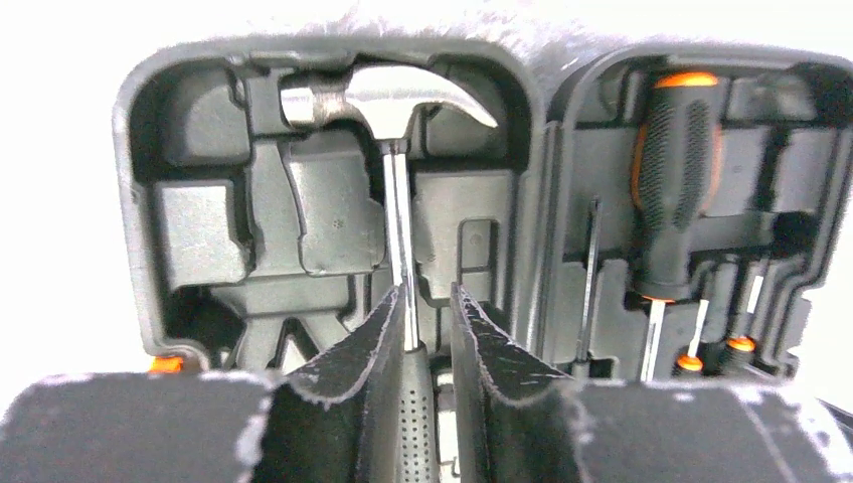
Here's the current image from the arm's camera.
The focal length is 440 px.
* **side offset the large screwdriver at (676, 151) (cm; count right as positive):** +10.0
* **the hammer L/R:** left
* **the large screwdriver at (676, 151) distance from viewpoint (cm):** 17.3
